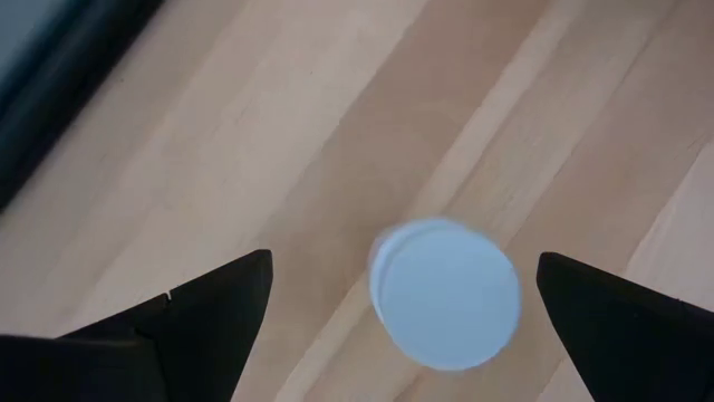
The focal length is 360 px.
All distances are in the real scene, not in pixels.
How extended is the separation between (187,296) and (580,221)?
0.542 ft

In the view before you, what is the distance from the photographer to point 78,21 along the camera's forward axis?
6.00 inches

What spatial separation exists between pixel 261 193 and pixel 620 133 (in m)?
0.170

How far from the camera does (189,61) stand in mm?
167

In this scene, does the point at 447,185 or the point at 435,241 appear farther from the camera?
the point at 447,185

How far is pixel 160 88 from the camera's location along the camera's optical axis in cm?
16.6

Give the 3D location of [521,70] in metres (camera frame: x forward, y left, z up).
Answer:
(0.170, -0.076, 0.064)

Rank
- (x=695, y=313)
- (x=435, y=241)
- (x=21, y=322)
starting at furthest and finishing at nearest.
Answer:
(x=21, y=322), (x=435, y=241), (x=695, y=313)

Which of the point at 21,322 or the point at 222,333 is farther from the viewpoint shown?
the point at 21,322

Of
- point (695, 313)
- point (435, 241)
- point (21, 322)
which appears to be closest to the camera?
point (695, 313)

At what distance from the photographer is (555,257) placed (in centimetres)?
9.9

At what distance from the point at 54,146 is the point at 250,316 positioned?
14.3 cm

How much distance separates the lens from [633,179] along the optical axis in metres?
0.167

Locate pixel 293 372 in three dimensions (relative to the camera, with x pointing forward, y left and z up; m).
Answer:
(0.159, 0.029, -0.074)

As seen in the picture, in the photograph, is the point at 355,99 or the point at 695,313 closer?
the point at 695,313

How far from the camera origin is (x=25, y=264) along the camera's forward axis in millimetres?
159

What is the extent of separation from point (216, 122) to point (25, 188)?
91mm

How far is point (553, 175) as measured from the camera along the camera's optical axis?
6.57 inches

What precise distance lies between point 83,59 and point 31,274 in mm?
98

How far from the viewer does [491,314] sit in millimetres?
94

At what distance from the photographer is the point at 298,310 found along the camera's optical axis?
16.1 centimetres

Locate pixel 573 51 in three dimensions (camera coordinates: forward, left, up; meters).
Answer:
(0.171, -0.102, 0.073)

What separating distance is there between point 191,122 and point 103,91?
0.044m
